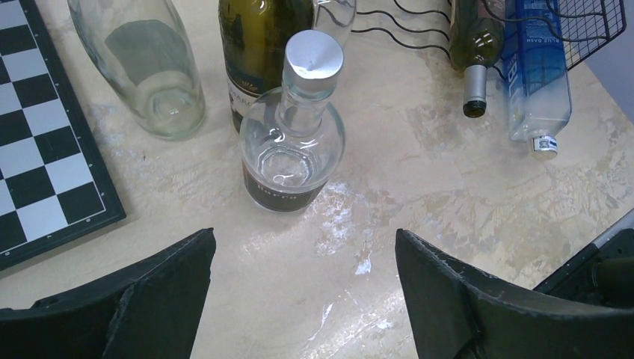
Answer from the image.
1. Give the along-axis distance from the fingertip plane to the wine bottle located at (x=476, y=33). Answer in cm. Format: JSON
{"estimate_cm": 36.9}
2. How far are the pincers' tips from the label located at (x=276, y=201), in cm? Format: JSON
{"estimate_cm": 16.9}
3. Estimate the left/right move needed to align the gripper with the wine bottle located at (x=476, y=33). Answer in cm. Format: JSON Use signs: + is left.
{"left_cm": -22.5}
